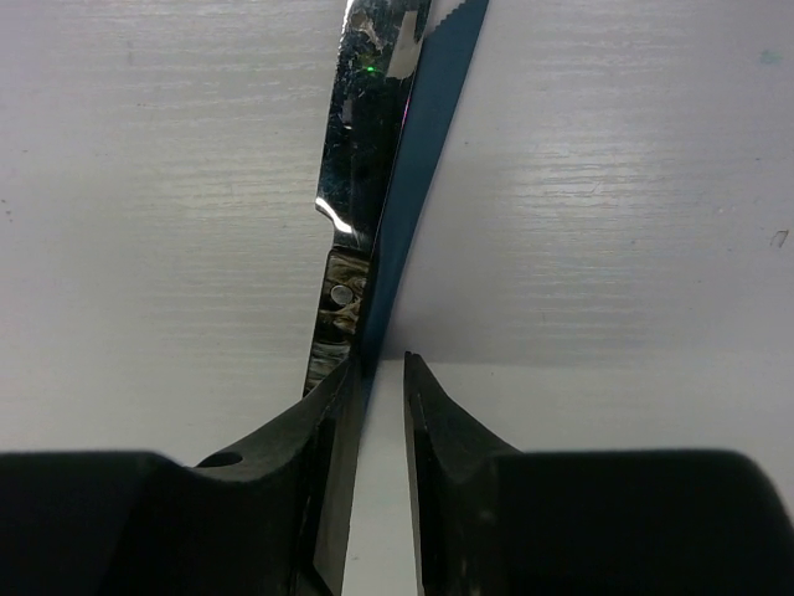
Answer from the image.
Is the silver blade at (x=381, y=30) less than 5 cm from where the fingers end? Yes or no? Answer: no
